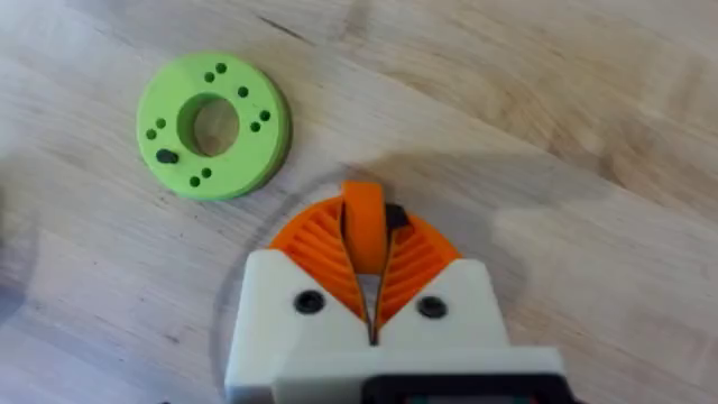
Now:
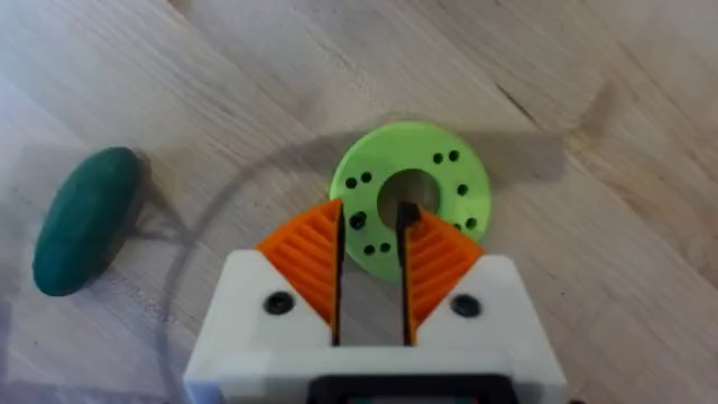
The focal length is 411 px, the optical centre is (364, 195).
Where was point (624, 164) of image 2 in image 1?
[398, 52]
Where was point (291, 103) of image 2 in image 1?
[89, 88]
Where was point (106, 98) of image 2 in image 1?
out of view
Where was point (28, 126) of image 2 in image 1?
out of view
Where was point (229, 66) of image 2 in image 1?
[31, 73]
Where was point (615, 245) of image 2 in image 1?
[414, 128]
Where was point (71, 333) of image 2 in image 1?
out of view
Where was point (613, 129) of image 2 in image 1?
[377, 24]
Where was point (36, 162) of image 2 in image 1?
out of view
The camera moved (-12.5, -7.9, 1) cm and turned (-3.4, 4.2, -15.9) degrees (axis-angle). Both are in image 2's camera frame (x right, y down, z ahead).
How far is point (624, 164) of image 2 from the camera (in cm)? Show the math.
Match in image 1: (398, 52)
Lens distortion: small
Without the rotation = (398, 52) rotated by (3.4, -4.2, 15.9) degrees = (410, 36)
Disparity in x = 410 - 624 = -214 px
Pixels from centre = 410 - 364 = 46 px
Depth = (focal length * move right - pixels from centre * move ahead) / disparity = (411 * (-12.5) - 46 * 1) / (-214) = (-5137.5 - 46) / (-214) = -5183.5 / (-214) = 24.2 cm
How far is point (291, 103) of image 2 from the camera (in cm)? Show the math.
Match in image 1: (89, 88)
Lens distortion: small
Without the rotation = (89, 88) rotated by (3.4, -4.2, 15.9) degrees = (84, -26)
Disparity in x = 84 - 291 = -207 px
Pixels from centre = 84 - 364 = -280 px
Depth = (focal length * move right - pixels from centre * move ahead) / disparity = (411 * (-12.5) - (-280) * 1) / (-207) = (-5137.5 - (-280)) / (-207) = -4857.5 / (-207) = 23.5 cm
